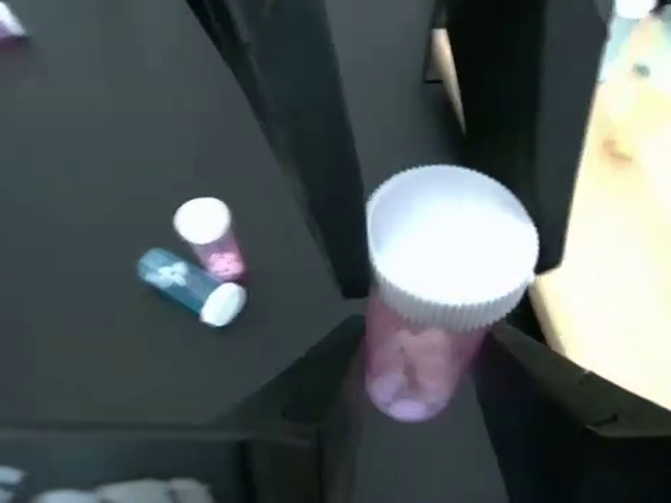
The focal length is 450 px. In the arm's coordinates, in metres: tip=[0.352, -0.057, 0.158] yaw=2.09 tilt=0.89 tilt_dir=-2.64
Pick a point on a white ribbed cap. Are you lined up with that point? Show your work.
White ribbed cap: at (453, 242)
Where the gripper would land, going straight down: (417, 330)
Gap right in the image ≈ -0.001 m
Gap up in the image ≈ -0.005 m (as if seen from straight overhead; perspective puts the point's pixel above the landing spot)
Image right, in the arm's axes = (cos(yaw), sin(yaw)) = (cos(2.09), sin(2.09)) = (-0.496, 0.868)
Image up, in the arm's axes = (-sin(yaw), cos(yaw)) = (-0.868, -0.496)
Move = gap right · image right + gap up · image up = -0.001 · (-0.496, 0.868) + (-0.005) · (-0.868, -0.496) = (0.005, 0.002) m
Target = tip + move = (0.352, -0.057) + (0.005, 0.002) = (0.357, -0.055) m
Length of the move = √(0.005² + 0.002²) = 0.005 m
Lined up (within 0.02 m)? 0.005 < 0.02, so yes
